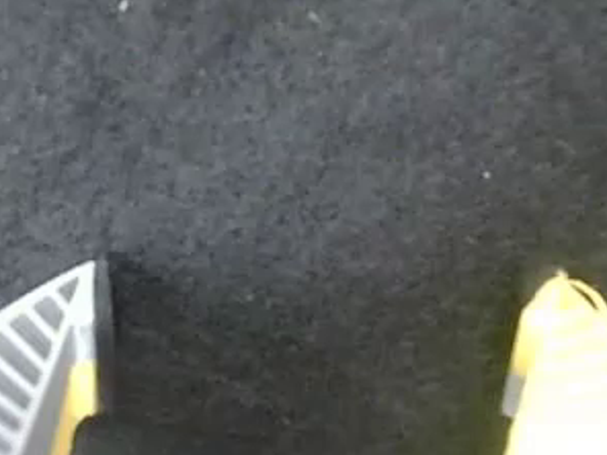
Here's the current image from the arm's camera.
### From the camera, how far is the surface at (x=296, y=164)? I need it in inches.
Seen from the camera, the surface at (x=296, y=164) lies at a depth of 4.9 inches.

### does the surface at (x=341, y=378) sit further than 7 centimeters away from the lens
yes

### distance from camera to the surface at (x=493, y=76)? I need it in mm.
The camera sees the surface at (x=493, y=76) at a depth of 124 millimeters.

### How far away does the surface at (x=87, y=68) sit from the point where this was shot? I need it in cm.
Seen from the camera, the surface at (x=87, y=68) lies at a depth of 11.8 centimeters.

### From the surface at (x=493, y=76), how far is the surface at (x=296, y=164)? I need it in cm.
distance from the surface at (x=493, y=76) to the surface at (x=296, y=164) is roughly 2.8 centimeters

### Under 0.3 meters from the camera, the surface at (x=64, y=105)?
yes

